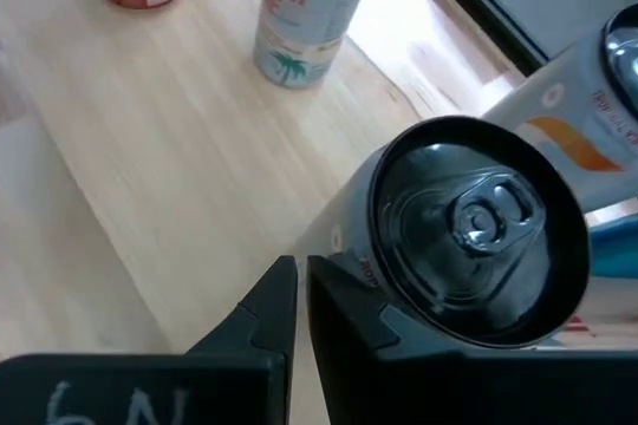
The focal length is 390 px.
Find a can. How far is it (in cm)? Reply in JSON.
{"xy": [301, 31], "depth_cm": 22.1}
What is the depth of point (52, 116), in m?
0.243
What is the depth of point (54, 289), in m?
0.252
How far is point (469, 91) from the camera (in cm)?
35.6
